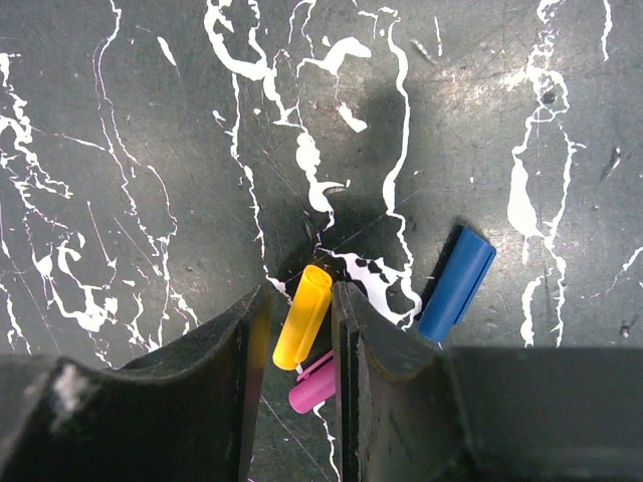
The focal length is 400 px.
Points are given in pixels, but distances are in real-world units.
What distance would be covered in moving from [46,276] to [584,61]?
0.220 metres

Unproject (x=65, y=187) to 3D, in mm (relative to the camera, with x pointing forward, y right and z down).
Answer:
(159, -104, -23)

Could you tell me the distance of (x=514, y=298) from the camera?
0.467 ft

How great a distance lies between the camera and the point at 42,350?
18.6 centimetres

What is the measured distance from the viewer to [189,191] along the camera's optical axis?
15.0cm

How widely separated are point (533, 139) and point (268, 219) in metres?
0.094

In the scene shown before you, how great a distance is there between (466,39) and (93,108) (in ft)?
0.439

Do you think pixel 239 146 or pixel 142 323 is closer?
pixel 239 146

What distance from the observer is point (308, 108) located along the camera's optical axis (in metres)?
0.135

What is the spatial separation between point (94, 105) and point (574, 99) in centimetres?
16.6

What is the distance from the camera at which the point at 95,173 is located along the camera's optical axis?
0.155m

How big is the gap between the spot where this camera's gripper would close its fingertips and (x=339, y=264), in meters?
0.017

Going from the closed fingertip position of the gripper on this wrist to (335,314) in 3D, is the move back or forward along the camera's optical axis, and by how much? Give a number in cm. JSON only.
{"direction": "back", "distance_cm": 2.8}

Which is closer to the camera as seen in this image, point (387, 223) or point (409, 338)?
point (409, 338)

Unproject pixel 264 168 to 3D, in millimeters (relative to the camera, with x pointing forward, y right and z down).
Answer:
(143, -21, -28)

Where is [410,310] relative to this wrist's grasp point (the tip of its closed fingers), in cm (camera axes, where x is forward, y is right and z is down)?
(0.1, 4.2, 0.8)

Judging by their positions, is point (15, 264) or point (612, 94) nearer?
point (612, 94)

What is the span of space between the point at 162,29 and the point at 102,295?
0.363 ft

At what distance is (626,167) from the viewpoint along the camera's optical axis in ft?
0.408

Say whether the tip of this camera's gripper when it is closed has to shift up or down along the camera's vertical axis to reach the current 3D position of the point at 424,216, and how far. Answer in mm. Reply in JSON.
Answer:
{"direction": "up", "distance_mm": 27}

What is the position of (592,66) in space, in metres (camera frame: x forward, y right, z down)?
(0.118, 0.082, -0.054)

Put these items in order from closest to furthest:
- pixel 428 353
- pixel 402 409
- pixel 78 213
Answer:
pixel 402 409
pixel 428 353
pixel 78 213

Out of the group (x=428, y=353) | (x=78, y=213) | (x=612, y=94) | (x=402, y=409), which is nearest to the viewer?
(x=402, y=409)

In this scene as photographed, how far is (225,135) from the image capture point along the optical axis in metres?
0.142

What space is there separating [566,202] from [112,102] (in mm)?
164

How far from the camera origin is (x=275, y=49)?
0.131 m

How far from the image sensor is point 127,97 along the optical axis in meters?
0.144
